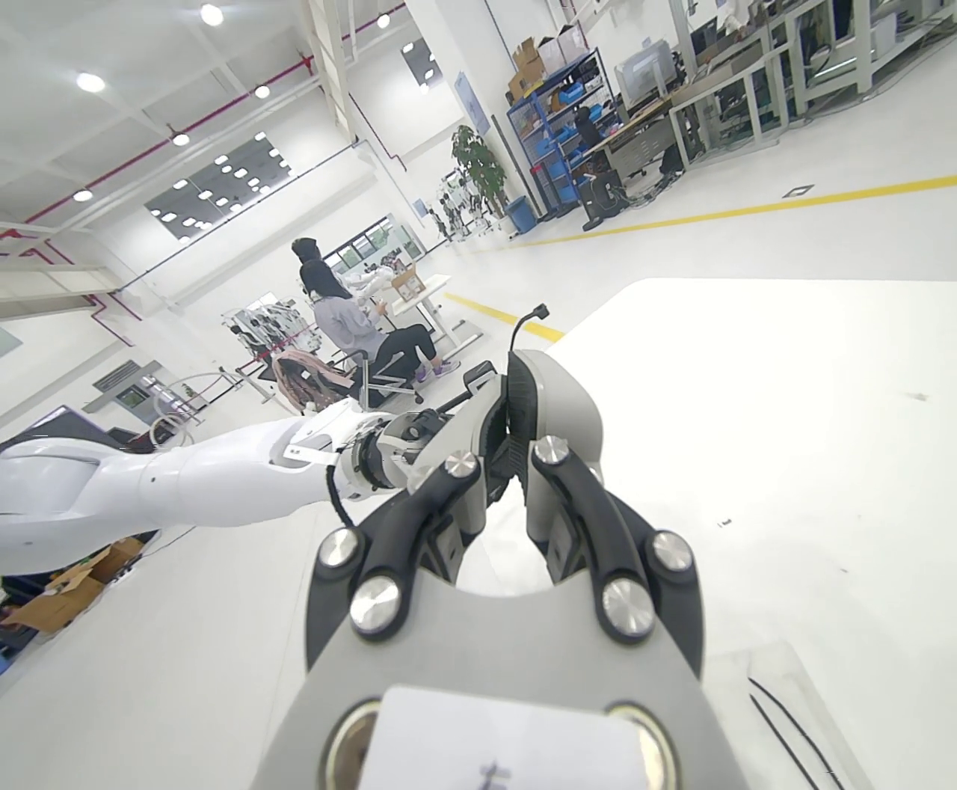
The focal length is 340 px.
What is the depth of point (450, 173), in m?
5.594
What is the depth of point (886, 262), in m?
1.360
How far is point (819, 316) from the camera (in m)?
0.421
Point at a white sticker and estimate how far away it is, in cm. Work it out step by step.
Pixel: (430, 739)
Edges: (372, 738), (638, 738)
Apparent size = 638 - 372 = 266 px
Real size ≈ 3.5 cm
Depth = focal length * real size / apparent size = 340 * 3.5 / 266 = 4.5 cm
